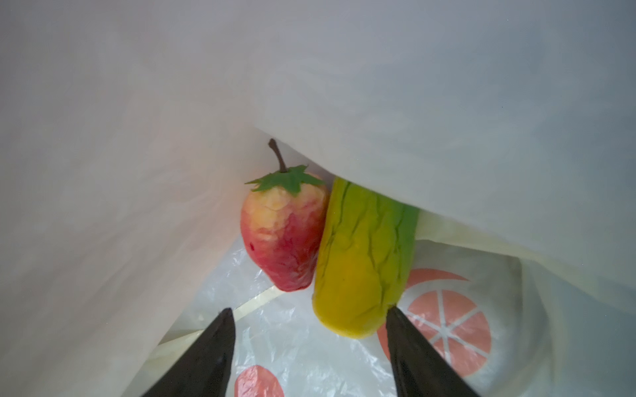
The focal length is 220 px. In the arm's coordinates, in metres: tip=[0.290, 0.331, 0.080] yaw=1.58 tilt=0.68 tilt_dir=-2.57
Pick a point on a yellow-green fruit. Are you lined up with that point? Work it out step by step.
Yellow-green fruit: pixel (361, 261)
Going straight down, the gripper lands at: (325, 300)
Gap right in the picture ≈ 0.019 m
Gap up in the picture ≈ 0.019 m
Picture right, in the arm's axes = (cos(yaw), sin(yaw)) = (cos(1.58), sin(1.58)) = (-0.009, 1.000)
Picture up, in the arm's axes = (-sin(yaw), cos(yaw)) = (-1.000, -0.009)
Move = gap right × picture right + gap up × picture up = 0.019 × (-0.009, 1.000) + 0.019 × (-1.000, -0.009) = (-0.019, 0.019) m
Target = tip + move = (0.290, 0.331) + (-0.019, 0.019) = (0.271, 0.350) m
Distance to move = √((-0.019)² + 0.019²) = 0.027 m
Lined up (within 0.02 m)? 0.027 ≥ 0.02, so no
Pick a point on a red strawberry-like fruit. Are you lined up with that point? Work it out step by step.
Red strawberry-like fruit: pixel (286, 237)
Going straight down, the gripper lands at: (325, 300)
Gap right in the picture ≈ -0.022 m
Gap up in the picture ≈ 0.030 m
Picture right, in the arm's axes = (cos(yaw), sin(yaw)) = (cos(1.58), sin(1.58)) = (-0.009, 1.000)
Picture up, in the arm's axes = (-sin(yaw), cos(yaw)) = (-1.000, -0.009)
Move = gap right × picture right + gap up × picture up = -0.022 × (-0.009, 1.000) + 0.030 × (-1.000, -0.009) = (-0.030, -0.022) m
Target = tip + move = (0.290, 0.331) + (-0.030, -0.022) = (0.260, 0.309) m
Distance to move = √((-0.030)² + (-0.022)²) = 0.037 m
Lined up (within 0.02 m)? 0.037 ≥ 0.02, so no
